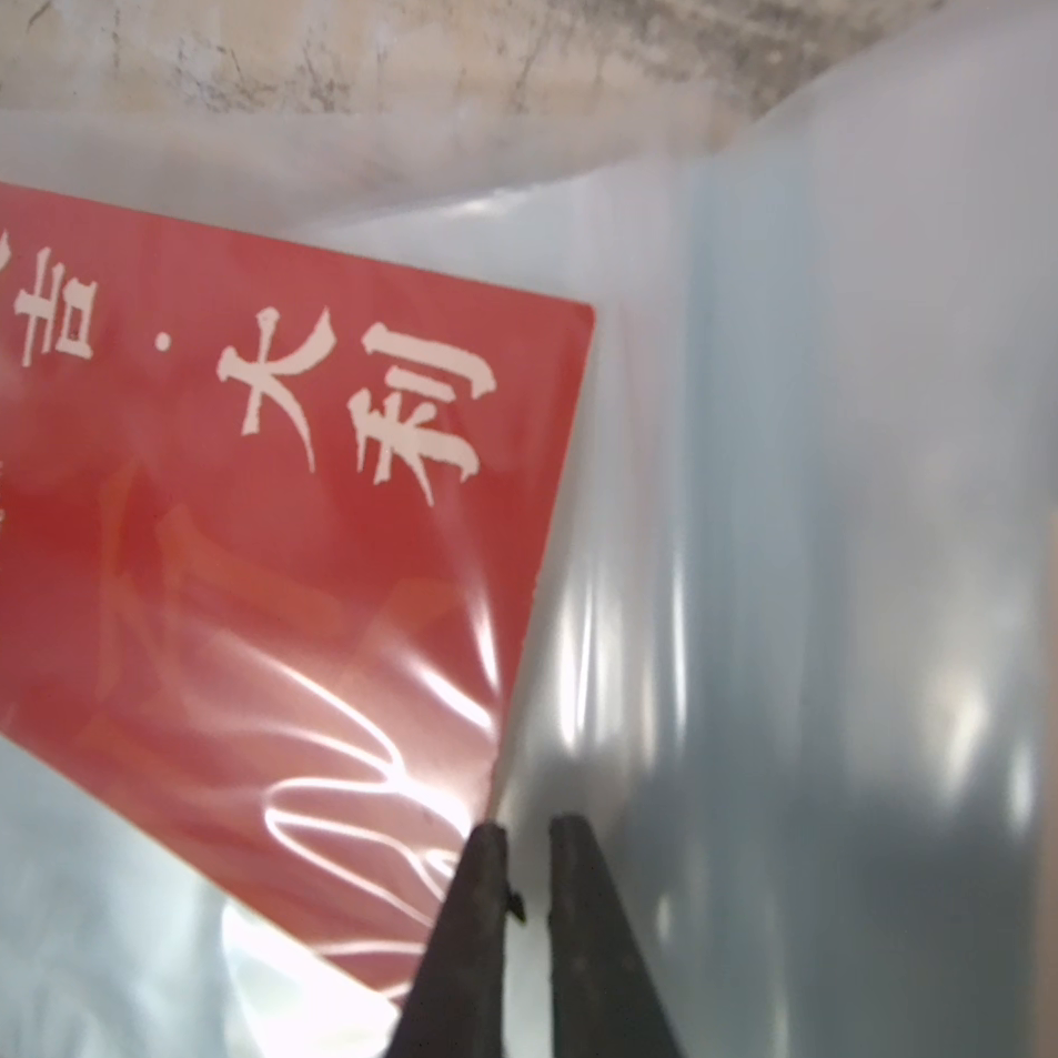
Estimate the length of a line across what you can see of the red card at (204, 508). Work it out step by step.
Physical size: about 9.3 cm
Edge pixels: (139, 825), (261, 239)
Size in pixels = sqrt((261 - 139)^2 + (825 - 239)^2) = 599 px
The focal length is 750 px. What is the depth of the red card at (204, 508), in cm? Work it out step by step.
Distance = focal length * physical size / size in pixels = 750 * 9.3 / 599 = 11.6 cm
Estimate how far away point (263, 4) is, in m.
0.129
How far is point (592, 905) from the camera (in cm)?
7.7
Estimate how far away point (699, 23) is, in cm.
9.5
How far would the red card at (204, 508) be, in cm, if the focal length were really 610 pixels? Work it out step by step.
Distance = focal length * physical size / size in pixels = 610 * 9.3 / 599 = 9.5 cm
